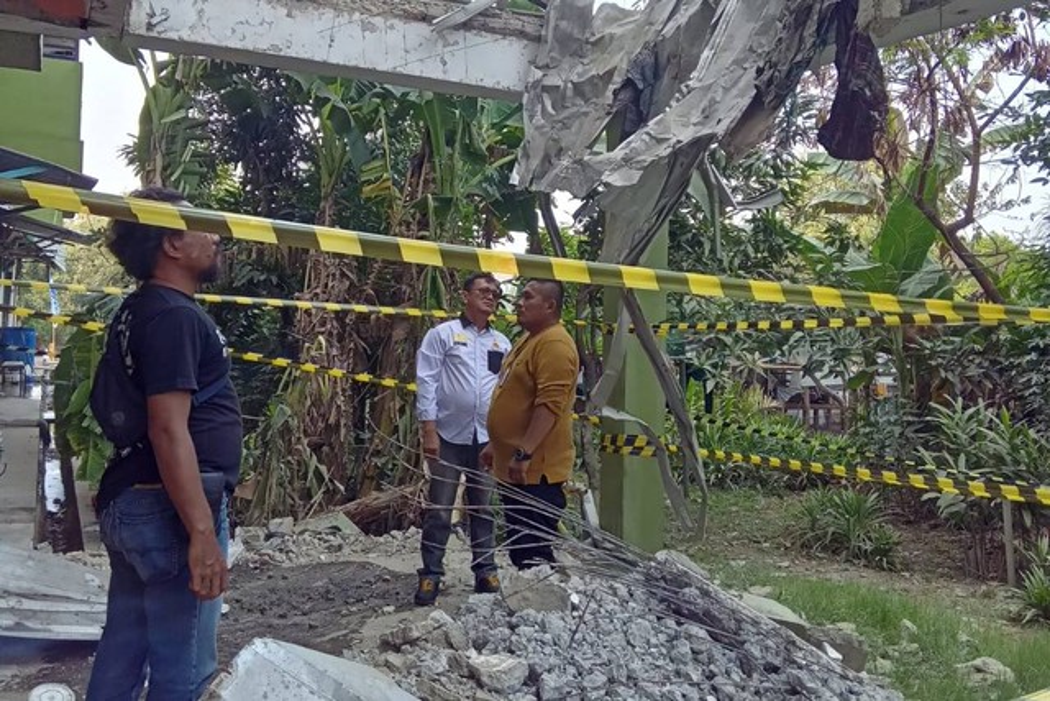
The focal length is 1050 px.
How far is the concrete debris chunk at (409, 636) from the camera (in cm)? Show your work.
Opposite edges: (379, 646), (431, 625)
Actual size ≈ 21.8 cm
Size in pixels = √((431 - 379)² + (646 - 625)²) = 56 px
Distance = focal length × actual size / size in pixels = 1050 × 21.8 / 56 = 408.8 cm
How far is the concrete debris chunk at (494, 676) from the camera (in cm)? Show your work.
Opposite edges: (469, 669), (529, 669)
Actual size ≈ 20.2 cm
Size in pixels = 529 - 469 = 60 px
Distance = focal length × actual size / size in pixels = 1050 × 20.2 / 60 = 353.5 cm
